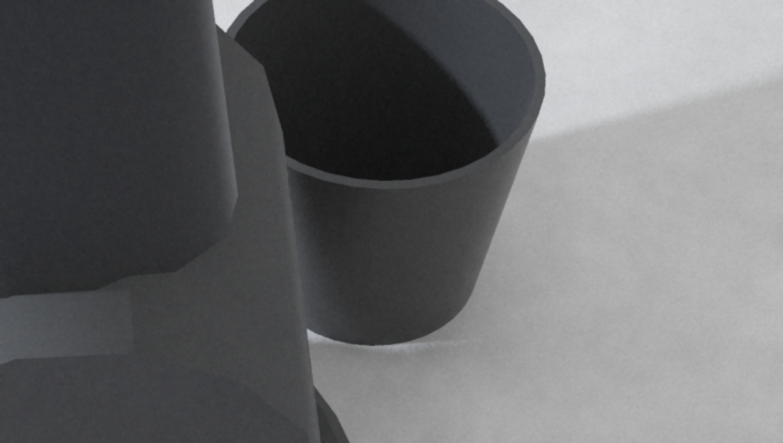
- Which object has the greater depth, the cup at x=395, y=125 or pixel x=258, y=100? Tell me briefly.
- The cup at x=395, y=125 is the farther one.
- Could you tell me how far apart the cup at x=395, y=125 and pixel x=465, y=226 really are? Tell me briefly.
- They're about 73 mm apart.
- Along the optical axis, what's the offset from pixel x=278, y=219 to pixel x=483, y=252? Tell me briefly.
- Roughly 135 mm.
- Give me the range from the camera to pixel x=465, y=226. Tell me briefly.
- Close to 683 mm.
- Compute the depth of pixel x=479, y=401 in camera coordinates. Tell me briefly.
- 708 mm from the camera.
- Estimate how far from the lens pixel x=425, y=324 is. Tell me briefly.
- The camera is 718 mm from pixel x=425, y=324.
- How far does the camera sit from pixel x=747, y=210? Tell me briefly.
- It's 766 mm away.
